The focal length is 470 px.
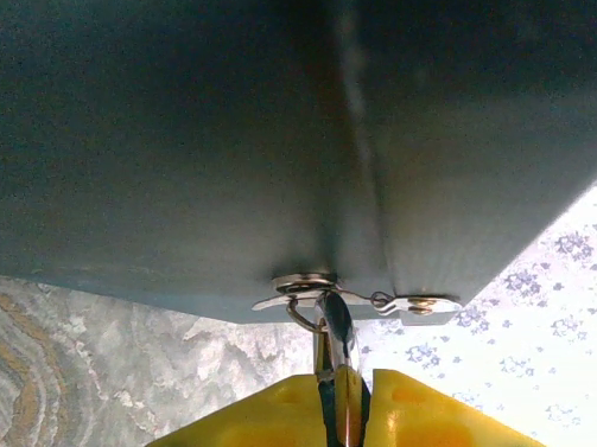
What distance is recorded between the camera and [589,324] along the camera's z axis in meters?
0.59

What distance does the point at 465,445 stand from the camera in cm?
6.5

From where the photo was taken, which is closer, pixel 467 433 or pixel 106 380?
pixel 467 433

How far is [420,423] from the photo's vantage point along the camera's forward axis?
7.0cm

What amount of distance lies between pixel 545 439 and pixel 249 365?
527 millimetres

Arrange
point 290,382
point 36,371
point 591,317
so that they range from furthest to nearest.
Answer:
point 591,317 → point 36,371 → point 290,382

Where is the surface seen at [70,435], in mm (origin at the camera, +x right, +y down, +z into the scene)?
(-58, 54, 120)

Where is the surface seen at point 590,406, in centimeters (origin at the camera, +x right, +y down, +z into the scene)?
(38.3, 24.0, 57.9)

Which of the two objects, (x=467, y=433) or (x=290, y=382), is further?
(x=290, y=382)

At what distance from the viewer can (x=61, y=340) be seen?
117 millimetres

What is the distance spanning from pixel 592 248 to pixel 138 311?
0.63 metres

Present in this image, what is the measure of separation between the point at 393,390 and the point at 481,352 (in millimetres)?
603

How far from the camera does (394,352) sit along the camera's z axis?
645 mm

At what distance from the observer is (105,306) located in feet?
0.44

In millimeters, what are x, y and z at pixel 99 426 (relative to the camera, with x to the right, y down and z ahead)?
(-55, 56, 131)

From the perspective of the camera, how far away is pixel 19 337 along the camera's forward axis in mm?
105

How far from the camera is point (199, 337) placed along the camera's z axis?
19.0cm

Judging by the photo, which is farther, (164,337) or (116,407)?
(164,337)

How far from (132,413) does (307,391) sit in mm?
89

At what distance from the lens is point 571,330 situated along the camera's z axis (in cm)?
59.2

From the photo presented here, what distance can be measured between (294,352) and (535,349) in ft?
1.36

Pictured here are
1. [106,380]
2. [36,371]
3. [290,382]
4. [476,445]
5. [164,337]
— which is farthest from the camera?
[164,337]

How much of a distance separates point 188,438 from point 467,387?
2.075 feet
